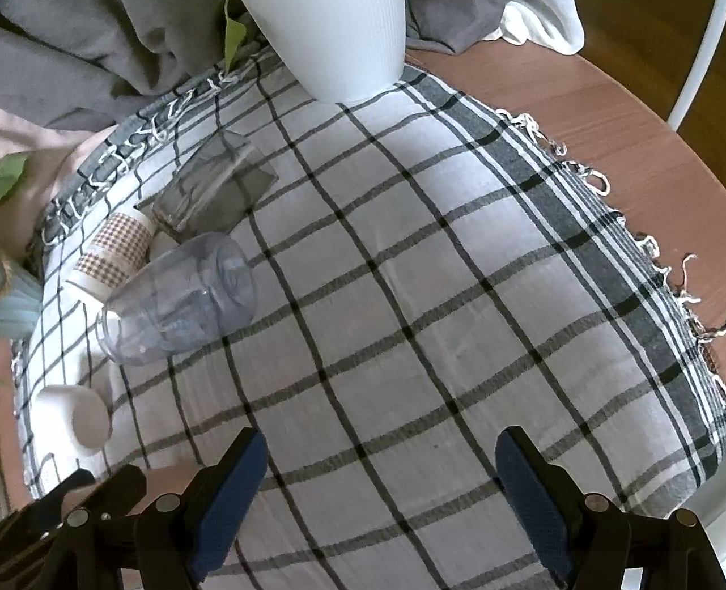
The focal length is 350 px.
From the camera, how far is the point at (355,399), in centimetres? 20.4 cm
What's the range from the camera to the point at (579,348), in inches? 7.1 in
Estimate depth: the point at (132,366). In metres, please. 0.259 m
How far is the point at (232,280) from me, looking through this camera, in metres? 0.206 m
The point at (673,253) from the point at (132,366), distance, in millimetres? 458 mm
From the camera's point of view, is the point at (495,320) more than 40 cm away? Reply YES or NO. NO
